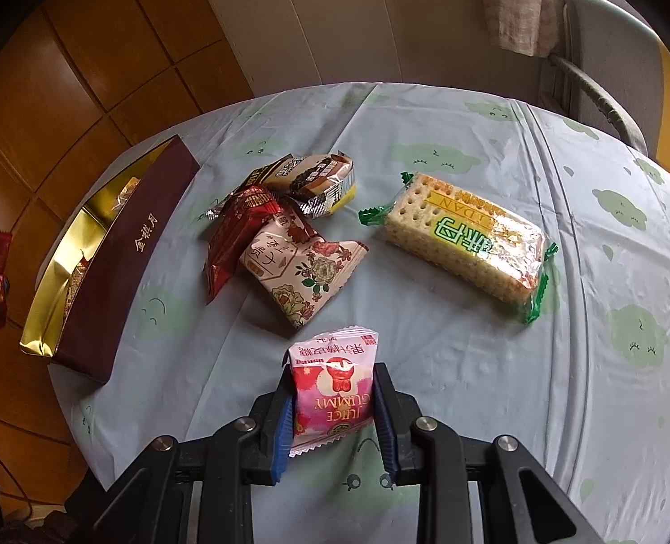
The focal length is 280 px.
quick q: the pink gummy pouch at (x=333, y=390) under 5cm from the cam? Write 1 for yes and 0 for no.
0
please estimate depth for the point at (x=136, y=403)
13.4cm.
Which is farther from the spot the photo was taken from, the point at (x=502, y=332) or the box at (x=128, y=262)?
The box at (x=128, y=262).
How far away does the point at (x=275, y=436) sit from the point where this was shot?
6.8cm.
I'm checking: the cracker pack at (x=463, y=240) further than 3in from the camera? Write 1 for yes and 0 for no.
1
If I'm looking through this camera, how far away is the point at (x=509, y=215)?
12.9cm.
